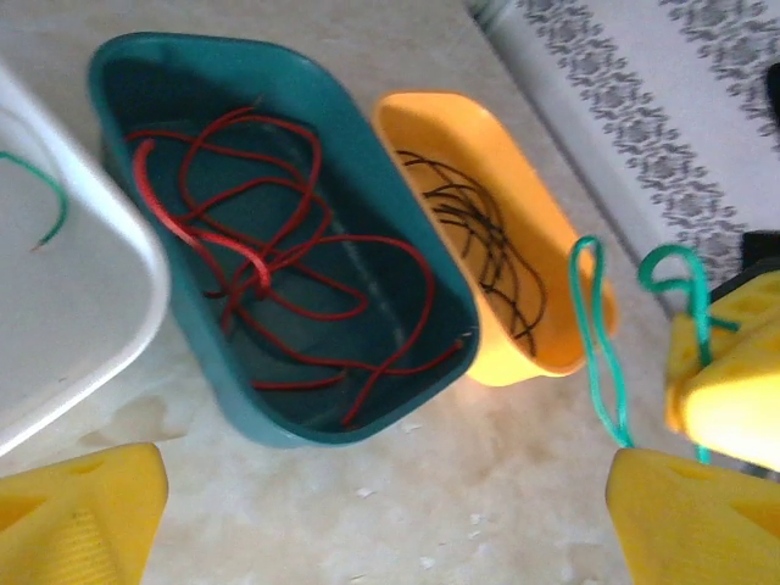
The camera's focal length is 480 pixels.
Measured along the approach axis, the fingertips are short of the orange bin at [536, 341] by 28.6 cm.
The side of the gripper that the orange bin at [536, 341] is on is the right.
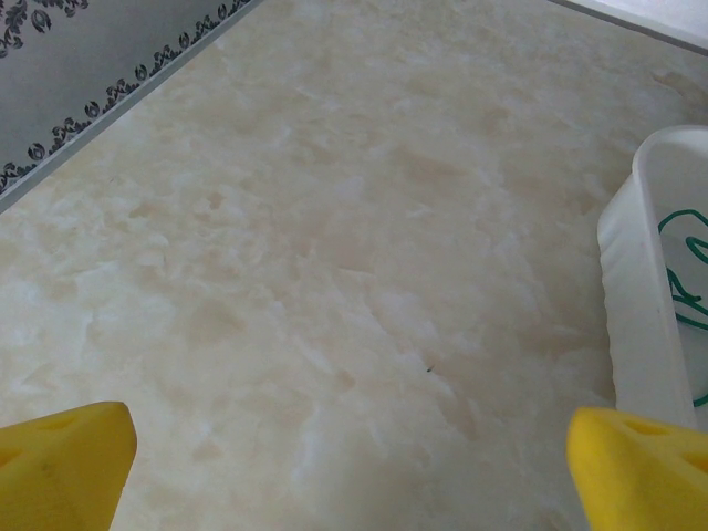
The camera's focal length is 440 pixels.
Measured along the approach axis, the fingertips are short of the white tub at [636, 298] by 12.3 cm.
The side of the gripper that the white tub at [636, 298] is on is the right.
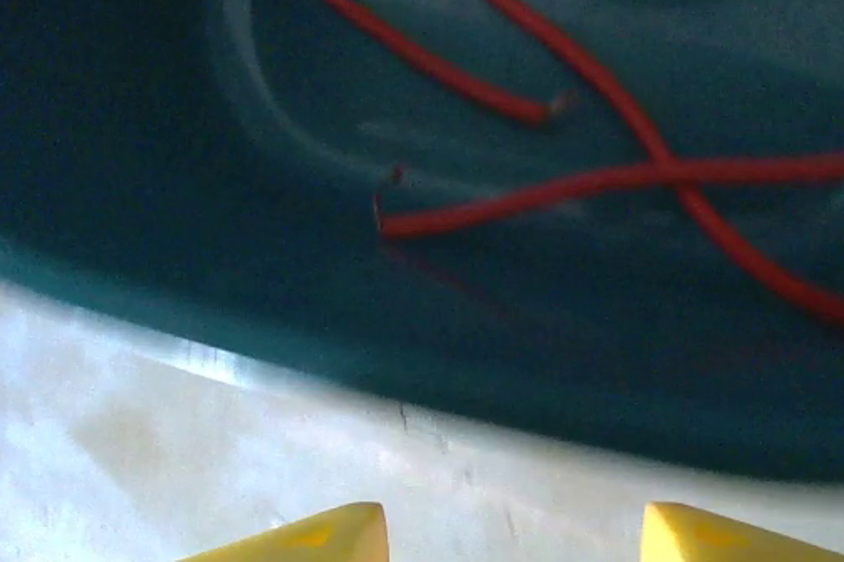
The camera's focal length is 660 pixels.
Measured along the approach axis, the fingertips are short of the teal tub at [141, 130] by 4.2 cm.
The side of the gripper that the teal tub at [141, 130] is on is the left.
